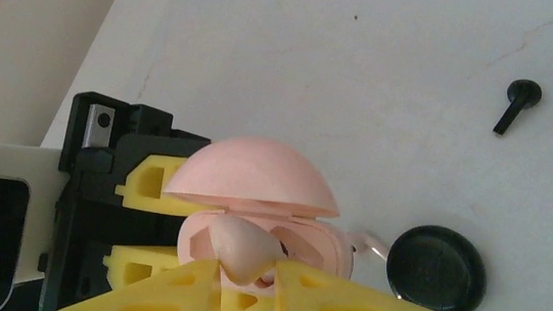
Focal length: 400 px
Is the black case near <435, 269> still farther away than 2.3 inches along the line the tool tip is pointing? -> Yes
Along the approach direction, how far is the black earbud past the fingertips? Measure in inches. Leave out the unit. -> 5.2
